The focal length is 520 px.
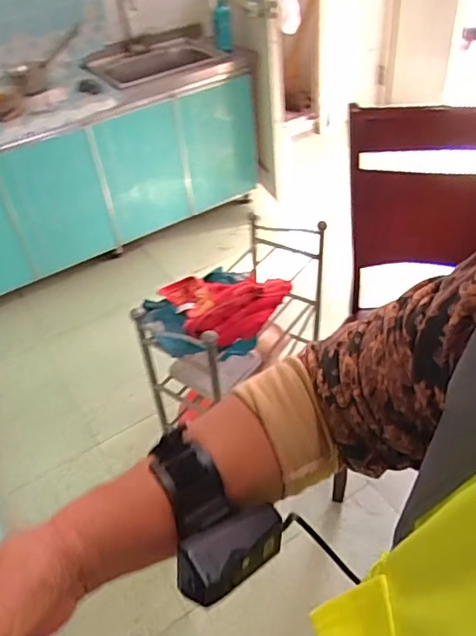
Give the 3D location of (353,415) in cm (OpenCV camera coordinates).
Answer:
(7.1, 6.0, 32.5)

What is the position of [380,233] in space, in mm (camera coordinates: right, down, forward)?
(361, -214, 1336)

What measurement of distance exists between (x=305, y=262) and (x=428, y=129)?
0.507 meters

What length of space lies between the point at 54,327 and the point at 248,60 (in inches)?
61.79

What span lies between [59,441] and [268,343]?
831 millimetres

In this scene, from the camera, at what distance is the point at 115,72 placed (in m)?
2.627

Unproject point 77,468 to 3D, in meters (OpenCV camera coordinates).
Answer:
(-0.535, 0.501, 1.746)

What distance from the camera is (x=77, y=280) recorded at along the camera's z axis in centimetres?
255.1

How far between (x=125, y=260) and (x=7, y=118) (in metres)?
0.849

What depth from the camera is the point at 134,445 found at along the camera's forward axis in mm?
1752

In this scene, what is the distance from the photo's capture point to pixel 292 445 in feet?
1.150

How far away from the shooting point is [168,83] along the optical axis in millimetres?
2258

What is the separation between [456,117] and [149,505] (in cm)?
114.4

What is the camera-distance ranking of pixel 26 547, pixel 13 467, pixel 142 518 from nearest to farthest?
pixel 26 547
pixel 142 518
pixel 13 467

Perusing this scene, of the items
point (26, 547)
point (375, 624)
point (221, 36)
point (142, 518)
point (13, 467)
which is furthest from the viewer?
point (221, 36)

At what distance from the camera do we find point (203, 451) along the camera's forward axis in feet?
1.106

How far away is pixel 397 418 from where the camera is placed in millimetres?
300

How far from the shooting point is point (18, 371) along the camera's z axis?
2184 mm

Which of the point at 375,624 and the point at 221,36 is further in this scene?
the point at 221,36

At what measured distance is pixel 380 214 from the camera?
131.3 centimetres

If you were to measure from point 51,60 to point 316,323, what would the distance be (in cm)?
185.7

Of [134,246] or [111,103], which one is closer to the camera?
[111,103]

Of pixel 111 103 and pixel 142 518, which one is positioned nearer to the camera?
pixel 142 518
